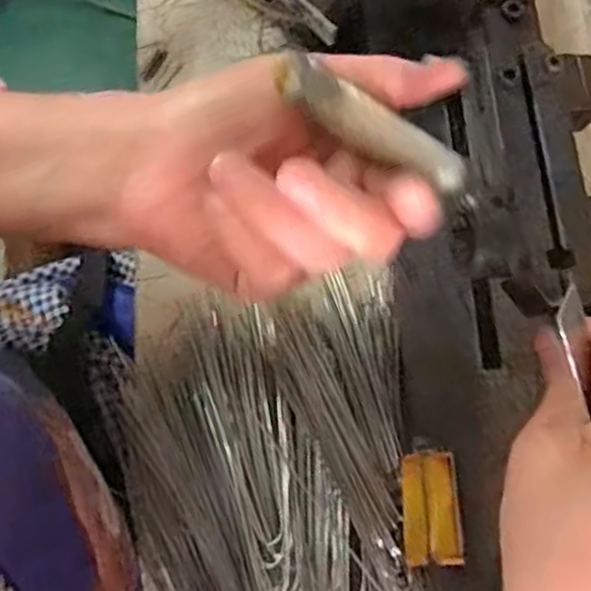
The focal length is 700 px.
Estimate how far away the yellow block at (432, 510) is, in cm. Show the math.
Endpoints: (427, 451), (435, 568)
True span ≈ 6.1 cm
Span in the image = √((435 - 427)² + (568 - 451)²) = 117 px
Distance from the camera = focal length × true span / span in the image = 700 × 6.1 / 117 = 36.5 cm
